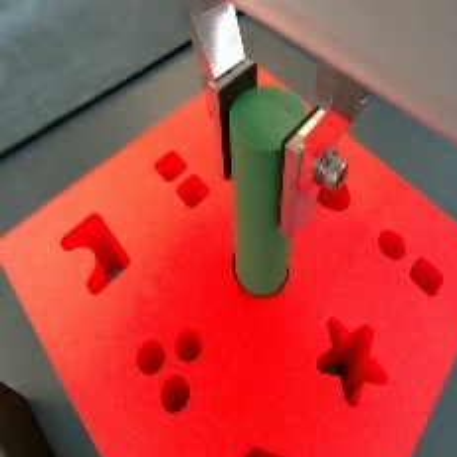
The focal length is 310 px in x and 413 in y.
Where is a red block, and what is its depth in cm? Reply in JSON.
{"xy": [182, 378], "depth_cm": 15.9}
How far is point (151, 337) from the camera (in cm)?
16.5
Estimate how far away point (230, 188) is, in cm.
21.4
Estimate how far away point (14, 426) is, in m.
0.159
